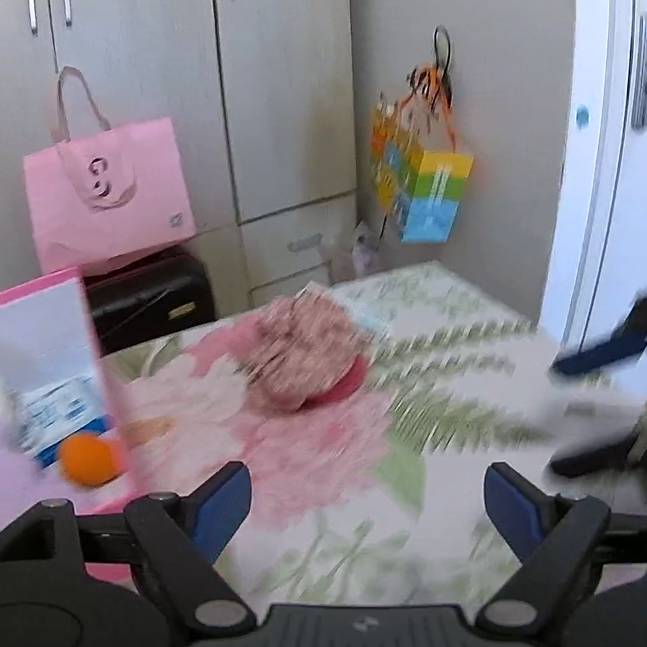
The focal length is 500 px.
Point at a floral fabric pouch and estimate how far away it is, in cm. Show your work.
Pixel: (301, 345)
Opposite edges: (250, 390), (342, 308)
Size in the image = sqrt((342 - 250)^2 + (390 - 308)^2) = 123 px
Real size: about 9.9 cm
Depth = focal length * real size / size in the image = 500 * 9.9 / 123 = 40.2 cm
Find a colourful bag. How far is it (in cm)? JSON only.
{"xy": [423, 179], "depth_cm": 86.2}
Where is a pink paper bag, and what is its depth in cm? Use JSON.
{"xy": [109, 196], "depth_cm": 81.6}
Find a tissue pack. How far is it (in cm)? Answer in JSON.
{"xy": [59, 411], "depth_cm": 35.5}
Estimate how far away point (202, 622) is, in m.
0.057
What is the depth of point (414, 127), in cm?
85.7
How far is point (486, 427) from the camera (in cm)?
37.9
